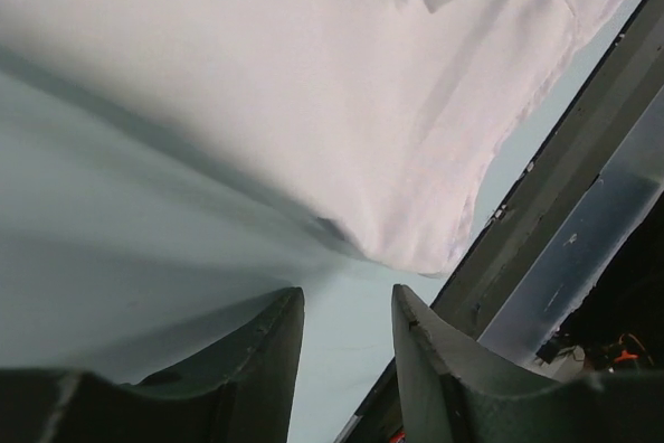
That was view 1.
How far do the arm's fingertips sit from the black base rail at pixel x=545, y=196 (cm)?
19 centimetres
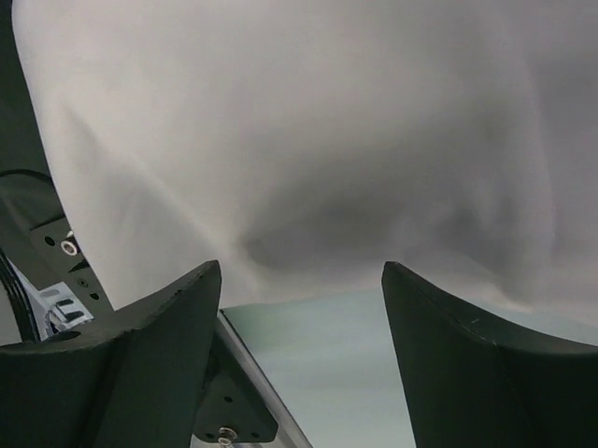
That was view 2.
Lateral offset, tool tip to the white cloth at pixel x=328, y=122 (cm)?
right 1 centimetre
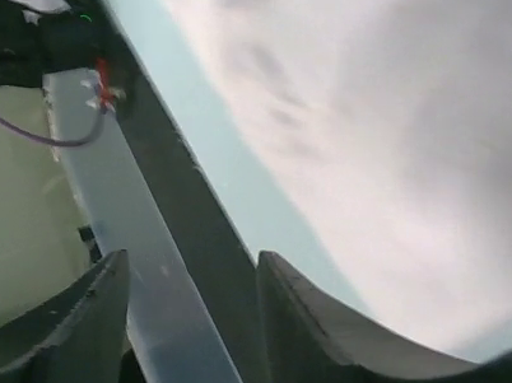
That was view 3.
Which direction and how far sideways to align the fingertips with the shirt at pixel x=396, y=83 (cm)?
right 7 centimetres
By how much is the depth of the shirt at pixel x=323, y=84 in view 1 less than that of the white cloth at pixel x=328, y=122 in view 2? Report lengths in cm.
3 centimetres
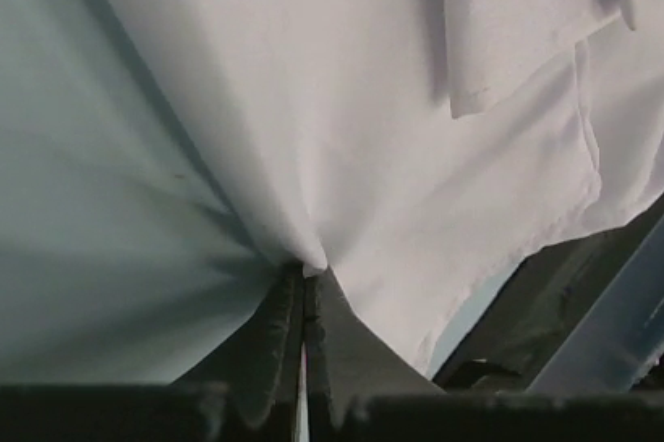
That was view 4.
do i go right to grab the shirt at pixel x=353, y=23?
yes
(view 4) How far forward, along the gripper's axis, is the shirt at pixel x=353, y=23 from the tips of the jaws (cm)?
2 centimetres
